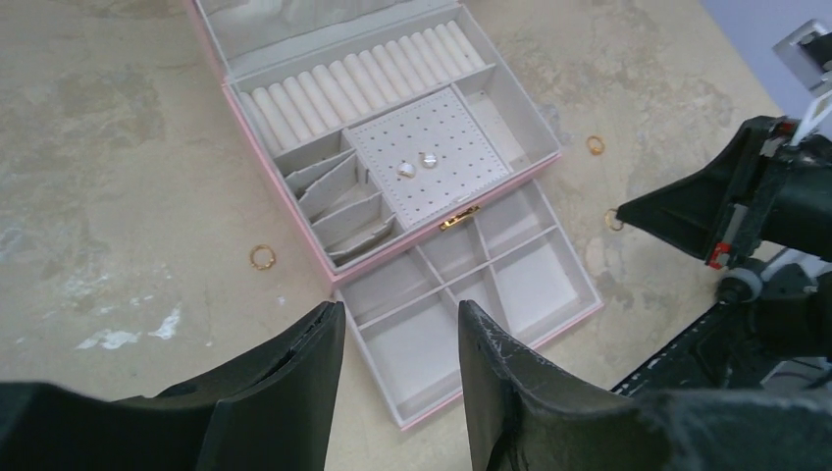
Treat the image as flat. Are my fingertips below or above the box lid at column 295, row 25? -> Below.
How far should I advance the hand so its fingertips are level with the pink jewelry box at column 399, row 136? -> 21.1 cm.
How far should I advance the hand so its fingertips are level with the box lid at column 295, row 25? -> 26.1 cm.
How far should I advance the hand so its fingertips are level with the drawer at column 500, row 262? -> 17.6 cm.
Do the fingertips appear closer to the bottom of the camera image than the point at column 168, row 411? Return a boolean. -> False.
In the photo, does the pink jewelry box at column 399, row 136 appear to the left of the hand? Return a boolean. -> True
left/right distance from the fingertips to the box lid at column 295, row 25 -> Left: 9.0 cm.
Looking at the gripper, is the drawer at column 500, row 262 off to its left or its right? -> Right.
